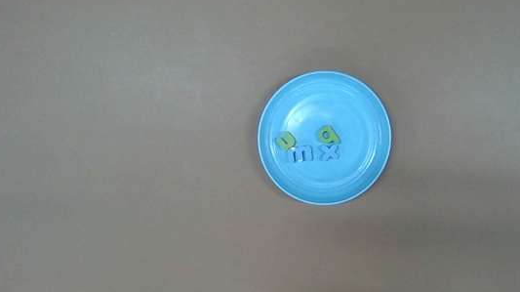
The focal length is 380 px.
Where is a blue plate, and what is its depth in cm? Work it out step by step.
Location: (367, 151)
Edges: (324, 71), (324, 204)
Size in the image = 204 - 71 = 133 px
Real size: about 19.9 cm
Depth = focal length * real size / size in the image = 380 * 19.9 / 133 = 56.9 cm
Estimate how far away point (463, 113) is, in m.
0.586
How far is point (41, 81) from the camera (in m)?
0.574
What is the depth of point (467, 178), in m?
0.602
